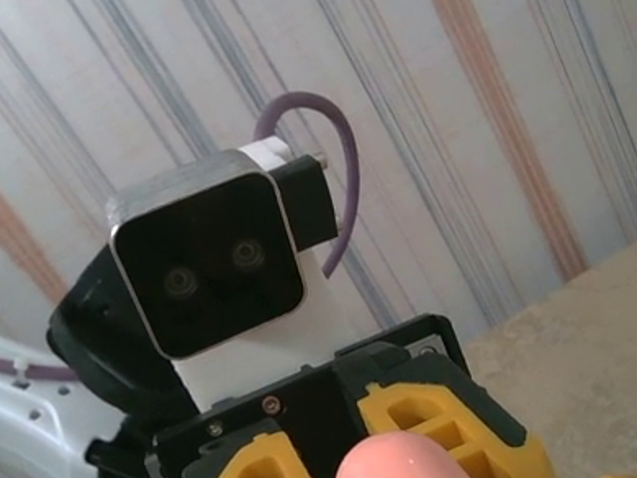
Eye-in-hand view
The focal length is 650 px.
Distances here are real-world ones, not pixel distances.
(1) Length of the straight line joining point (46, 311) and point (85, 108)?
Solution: Roughly 23.3 cm.
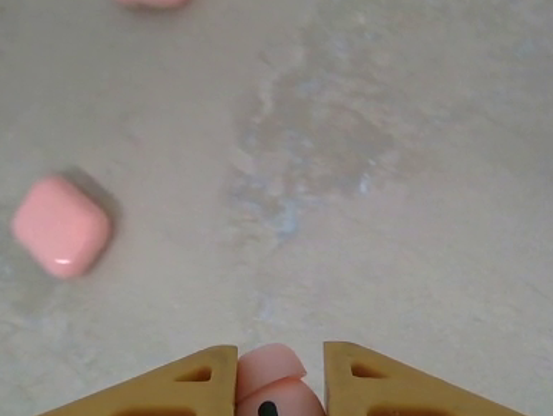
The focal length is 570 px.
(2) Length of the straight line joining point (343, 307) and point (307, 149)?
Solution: Roughly 8.2 cm.
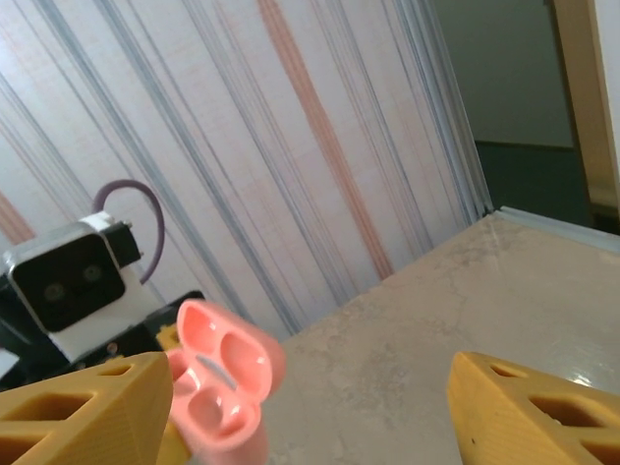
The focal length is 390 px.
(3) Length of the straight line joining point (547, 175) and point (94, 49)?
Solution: Roughly 263.1 cm.
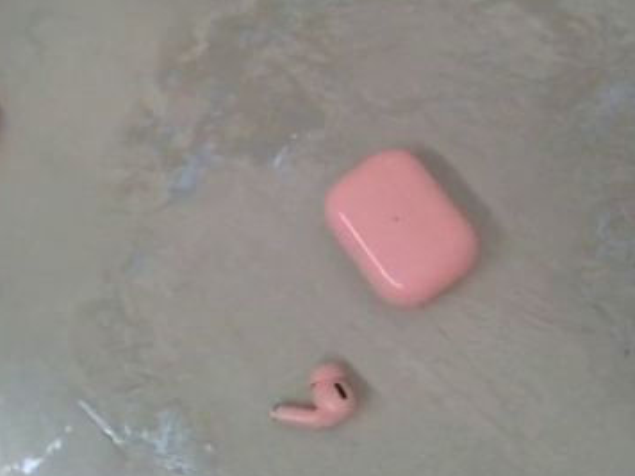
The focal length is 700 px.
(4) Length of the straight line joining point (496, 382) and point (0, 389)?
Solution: Roughly 20.3 cm.
